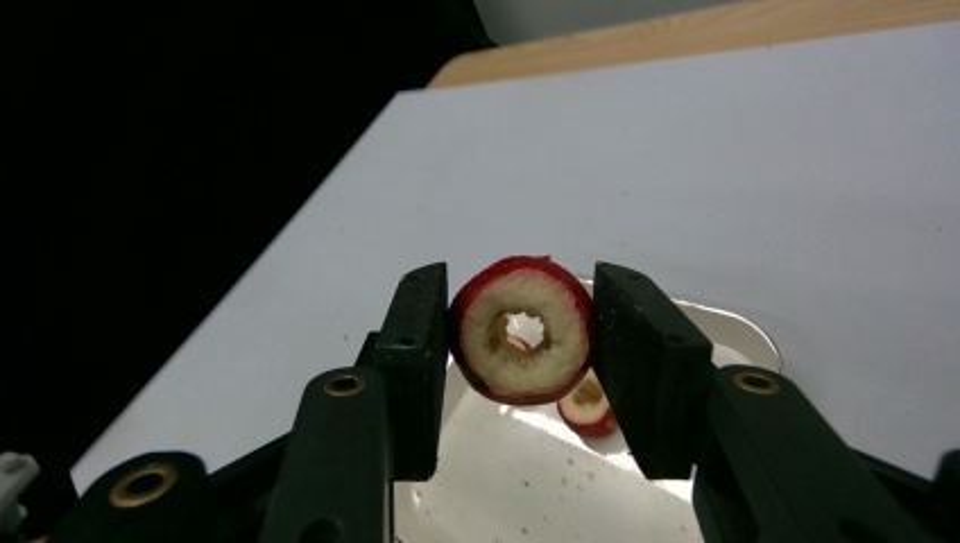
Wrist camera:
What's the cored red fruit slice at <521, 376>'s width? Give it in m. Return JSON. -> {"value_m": 0.025}
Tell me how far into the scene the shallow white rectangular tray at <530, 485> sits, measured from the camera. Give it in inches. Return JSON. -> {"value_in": 8.6}
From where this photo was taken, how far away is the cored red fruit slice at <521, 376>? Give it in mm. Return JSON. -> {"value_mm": 89}
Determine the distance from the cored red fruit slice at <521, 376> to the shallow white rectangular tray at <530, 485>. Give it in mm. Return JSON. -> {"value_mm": 151}
